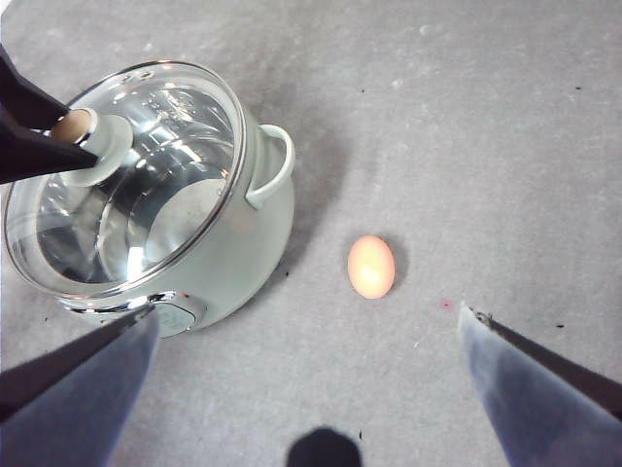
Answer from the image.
Is the lid to the right or left of the gripper in the image?
Answer: left
The pot at pixel (176,226) vs. the egg: which is farther from the gripper fingertips?
Answer: pot
